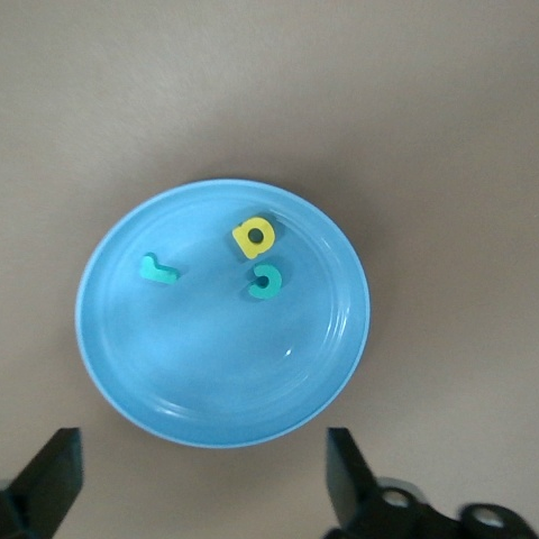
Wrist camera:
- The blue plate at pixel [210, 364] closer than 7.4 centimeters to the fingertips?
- no
